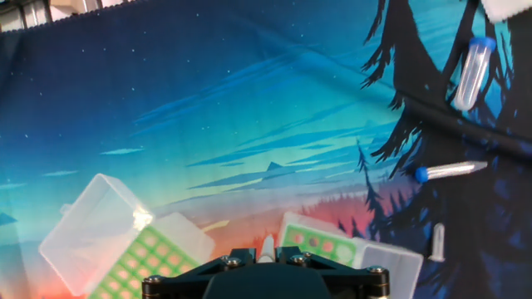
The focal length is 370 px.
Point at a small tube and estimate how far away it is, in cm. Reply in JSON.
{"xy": [480, 44], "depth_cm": 54.8}
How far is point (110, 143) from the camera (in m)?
0.575
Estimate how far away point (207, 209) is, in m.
0.575
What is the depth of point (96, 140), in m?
0.576
